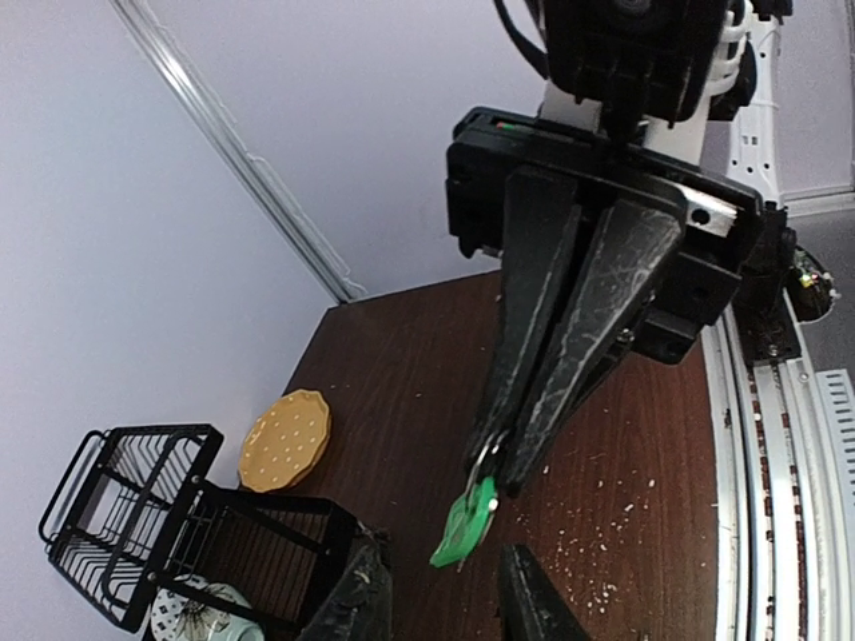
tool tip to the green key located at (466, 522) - 1.1 cm
